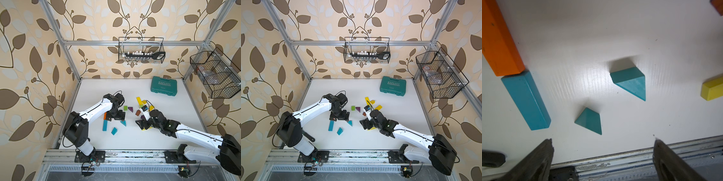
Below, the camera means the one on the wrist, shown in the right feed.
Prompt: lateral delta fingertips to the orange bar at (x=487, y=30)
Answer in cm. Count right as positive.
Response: -12

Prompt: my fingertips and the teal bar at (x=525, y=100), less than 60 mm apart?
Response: no

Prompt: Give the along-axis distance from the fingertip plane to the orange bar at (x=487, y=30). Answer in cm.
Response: 6

